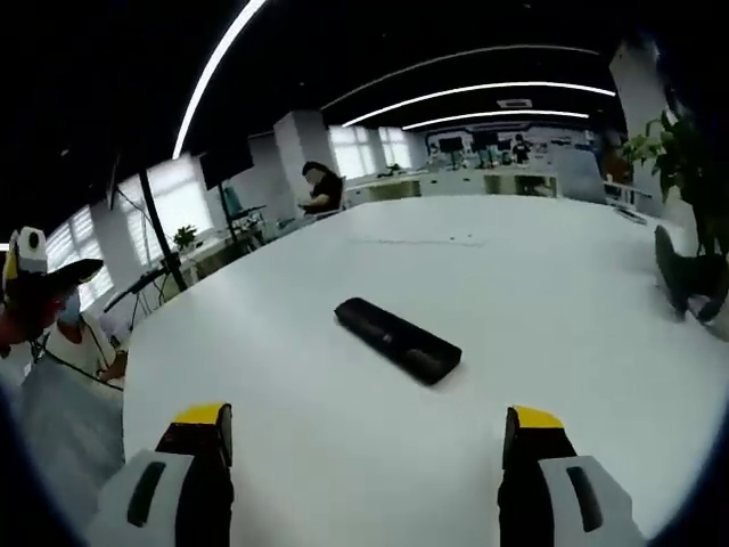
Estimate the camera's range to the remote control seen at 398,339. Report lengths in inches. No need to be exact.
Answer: 8 in
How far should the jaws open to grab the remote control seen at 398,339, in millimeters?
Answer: 40 mm
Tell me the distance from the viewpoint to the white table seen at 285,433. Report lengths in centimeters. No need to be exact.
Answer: 16 cm
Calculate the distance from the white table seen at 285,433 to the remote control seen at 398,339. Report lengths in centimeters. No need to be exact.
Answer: 13 cm
